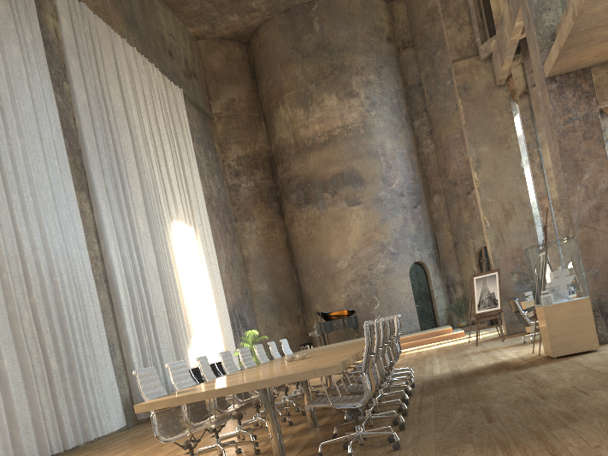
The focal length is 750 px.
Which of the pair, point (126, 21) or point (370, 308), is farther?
point (370, 308)

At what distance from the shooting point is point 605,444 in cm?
444

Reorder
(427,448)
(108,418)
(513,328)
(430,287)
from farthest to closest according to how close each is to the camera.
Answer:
1. (430,287)
2. (513,328)
3. (108,418)
4. (427,448)

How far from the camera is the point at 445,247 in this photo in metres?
26.5

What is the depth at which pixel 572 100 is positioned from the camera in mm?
11286

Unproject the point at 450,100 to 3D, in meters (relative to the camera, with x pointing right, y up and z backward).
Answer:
(4.71, 4.03, -25.81)

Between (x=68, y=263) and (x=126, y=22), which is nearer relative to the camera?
(x=68, y=263)

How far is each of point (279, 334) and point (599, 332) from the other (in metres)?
15.9

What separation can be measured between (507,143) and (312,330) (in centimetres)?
1067

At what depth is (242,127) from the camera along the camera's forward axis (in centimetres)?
2697

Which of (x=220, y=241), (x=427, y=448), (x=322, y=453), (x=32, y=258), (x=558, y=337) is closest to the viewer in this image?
(x=427, y=448)

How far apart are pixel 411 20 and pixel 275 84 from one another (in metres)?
5.07

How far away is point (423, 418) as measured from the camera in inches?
276

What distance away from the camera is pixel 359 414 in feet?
19.0

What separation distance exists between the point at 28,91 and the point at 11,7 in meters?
1.46

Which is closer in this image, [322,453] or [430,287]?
[322,453]

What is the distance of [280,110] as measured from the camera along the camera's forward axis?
87.2ft

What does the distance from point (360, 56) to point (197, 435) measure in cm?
1865

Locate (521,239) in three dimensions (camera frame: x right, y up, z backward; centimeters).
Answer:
(503, -31, -1795)

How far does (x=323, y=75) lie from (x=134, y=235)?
39.2ft

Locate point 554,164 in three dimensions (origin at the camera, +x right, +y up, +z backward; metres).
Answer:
(3.71, 0.90, -11.72)

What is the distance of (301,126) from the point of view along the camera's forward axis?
85.3 feet

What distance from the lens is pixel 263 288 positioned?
85.1 feet
